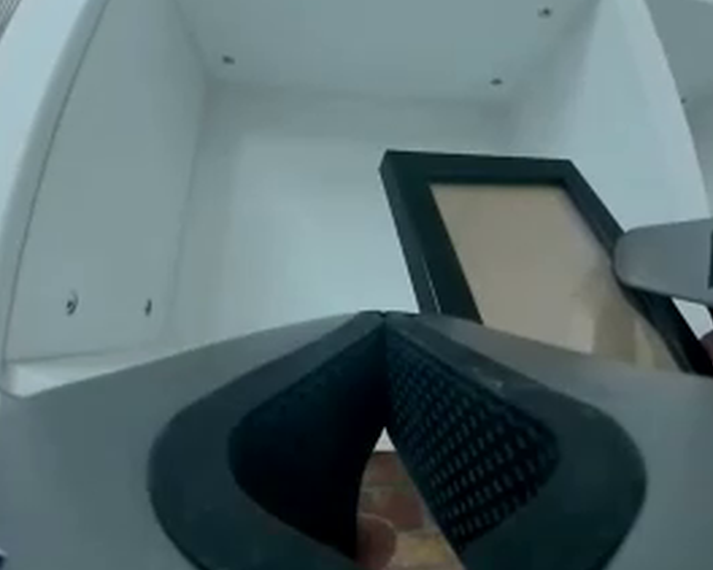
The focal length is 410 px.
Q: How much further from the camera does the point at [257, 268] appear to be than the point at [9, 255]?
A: 26.0 centimetres
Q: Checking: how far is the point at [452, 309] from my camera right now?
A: 15.1 centimetres
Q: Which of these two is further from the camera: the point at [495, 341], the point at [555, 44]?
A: the point at [555, 44]
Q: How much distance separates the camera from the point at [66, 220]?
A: 22.5 centimetres
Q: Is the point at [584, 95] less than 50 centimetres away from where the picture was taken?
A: yes
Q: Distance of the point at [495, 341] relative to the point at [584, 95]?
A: 31.7 centimetres
